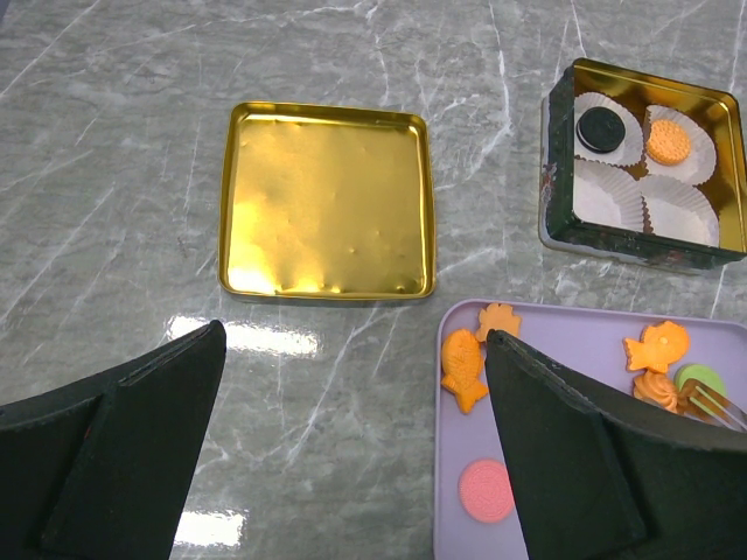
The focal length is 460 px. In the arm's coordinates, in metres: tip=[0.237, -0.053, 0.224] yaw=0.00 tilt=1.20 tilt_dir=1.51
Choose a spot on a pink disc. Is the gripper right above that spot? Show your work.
Pink disc: at (486, 495)
Spot straight below the gripper: (317, 390)
Gap right in the image ≈ 0.129 m
Gap up in the image ≈ -0.073 m
Image right, in the arm's axes = (cos(yaw), sin(yaw)) = (cos(0.00), sin(0.00)) = (1.000, 0.000)
Image up, in the arm's axes = (-sin(yaw), cos(yaw)) = (0.000, 1.000)
Move = gap right × image right + gap up × image up = 0.129 × (1.000, 0.000) + (-0.073) × (0.000, 1.000) = (0.129, -0.073) m
New position = tip + move = (0.237, -0.053) + (0.129, -0.073) = (0.366, -0.126) m
Distance to move = √(0.129² + (-0.073)²) = 0.148 m
Lined up (within 0.02 m)? 0.148 ≥ 0.02, so no
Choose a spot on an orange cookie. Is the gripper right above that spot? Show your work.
Orange cookie: at (668, 146)
Spot straight below the gripper: (317, 390)
Gap right in the image ≈ 0.331 m
Gap up in the image ≈ 0.243 m
Image right, in the arm's axes = (cos(yaw), sin(yaw)) = (cos(0.00), sin(0.00)) = (1.000, 0.000)
Image up, in the arm's axes = (-sin(yaw), cos(yaw)) = (0.000, 1.000)
Move = gap right × image right + gap up × image up = 0.331 × (1.000, 0.000) + 0.243 × (0.000, 1.000) = (0.331, 0.243) m
New position = tip + move = (0.237, -0.053) + (0.331, 0.243) = (0.568, 0.190) m
Distance to move = √(0.331² + 0.243²) = 0.411 m
Lined up (within 0.02 m)? 0.411 ≥ 0.02, so no
